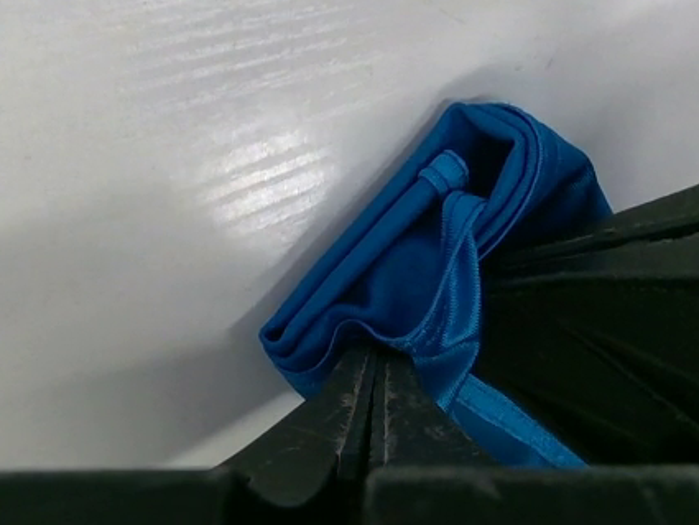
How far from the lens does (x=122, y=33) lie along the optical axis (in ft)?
0.366

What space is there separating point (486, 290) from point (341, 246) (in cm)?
3.3

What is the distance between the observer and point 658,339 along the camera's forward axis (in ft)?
0.379

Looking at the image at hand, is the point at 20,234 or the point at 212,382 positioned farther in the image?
the point at 212,382

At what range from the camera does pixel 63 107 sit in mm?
111

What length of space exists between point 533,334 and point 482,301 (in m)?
0.013

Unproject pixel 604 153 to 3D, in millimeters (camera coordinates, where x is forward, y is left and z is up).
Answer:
(174, -71, 30)

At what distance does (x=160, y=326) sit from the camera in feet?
0.433

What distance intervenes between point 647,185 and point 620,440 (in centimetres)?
8.9

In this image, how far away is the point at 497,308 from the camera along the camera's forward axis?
0.439 ft

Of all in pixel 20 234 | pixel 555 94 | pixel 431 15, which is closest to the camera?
pixel 20 234

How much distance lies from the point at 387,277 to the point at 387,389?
0.115 feet

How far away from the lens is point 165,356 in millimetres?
134

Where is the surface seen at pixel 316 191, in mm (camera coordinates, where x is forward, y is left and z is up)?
(138, 7, 15)

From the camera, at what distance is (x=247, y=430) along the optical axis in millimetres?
150

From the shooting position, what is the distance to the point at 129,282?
12.6 centimetres

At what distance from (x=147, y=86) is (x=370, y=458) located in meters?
0.075

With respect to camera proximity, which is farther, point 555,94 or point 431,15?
point 555,94

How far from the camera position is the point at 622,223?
126mm

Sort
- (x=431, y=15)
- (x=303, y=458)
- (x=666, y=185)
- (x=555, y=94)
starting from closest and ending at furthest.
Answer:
1. (x=303, y=458)
2. (x=431, y=15)
3. (x=555, y=94)
4. (x=666, y=185)

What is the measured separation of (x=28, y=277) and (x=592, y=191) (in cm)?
11.9

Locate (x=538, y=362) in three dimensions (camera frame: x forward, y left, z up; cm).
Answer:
(13.4, -4.1, -2.2)

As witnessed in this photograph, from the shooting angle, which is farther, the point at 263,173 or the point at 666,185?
the point at 666,185
